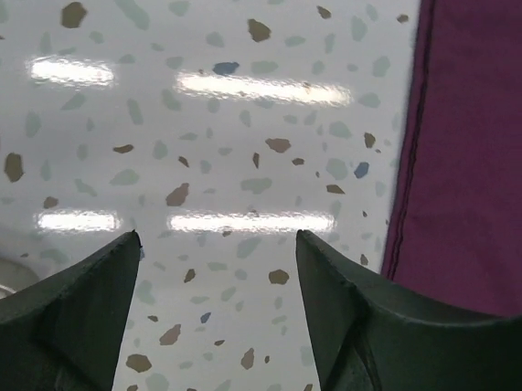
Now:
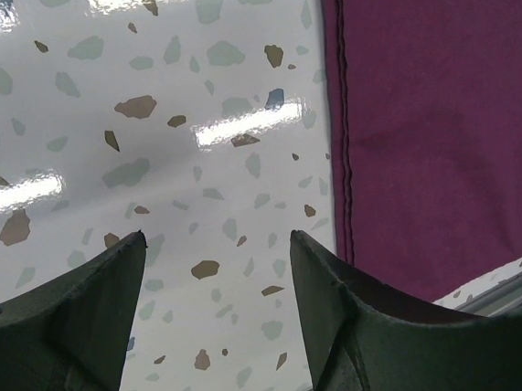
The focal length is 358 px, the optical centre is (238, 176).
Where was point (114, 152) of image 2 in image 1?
[254, 168]
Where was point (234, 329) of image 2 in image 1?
[280, 340]
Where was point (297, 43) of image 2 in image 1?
[385, 137]
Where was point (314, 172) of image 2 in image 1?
[375, 230]
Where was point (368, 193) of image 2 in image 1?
[411, 261]
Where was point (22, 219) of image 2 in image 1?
[184, 191]
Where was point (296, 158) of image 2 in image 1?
[365, 215]
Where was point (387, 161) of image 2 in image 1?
[429, 240]
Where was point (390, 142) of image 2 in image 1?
[434, 227]
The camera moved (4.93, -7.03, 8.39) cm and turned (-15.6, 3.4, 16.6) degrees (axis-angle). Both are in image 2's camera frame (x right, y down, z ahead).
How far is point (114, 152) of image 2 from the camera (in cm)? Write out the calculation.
Match in image 1: (254, 168)
Lens distortion: small
With the camera's turn undone = (254, 168) rotated by (15.6, -3.4, -16.6) degrees = (216, 67)
Disparity in x = 216 - 114 = 102 px
Pixels from centre = 216 - 238 = -22 px
Depth = (focal length · move right - pixels from centre · move ahead) / disparity = (358 · 4.93 - (-22) · 8.39) / 102 = (1764.94 - (-184.58)) / 102 = 1949.52 / 102 = 19.1 cm
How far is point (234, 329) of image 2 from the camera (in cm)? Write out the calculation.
Match in image 1: (280, 340)
Lens distortion: small
With the camera's turn undone = (280, 340) rotated by (15.6, -3.4, -16.6) degrees = (284, 219)
Disparity in y = 219 - 329 = -110 px
Pixels from centre = 219 - 176 = 43 px
Depth = (focal length · move down - pixels from centre · move ahead) / disparity = (358 · (-7.03) - 43 · 8.39) / (-110) = (-2516.74 - 360.77) / (-110) = -2877.51 / (-110) = 26.2 cm
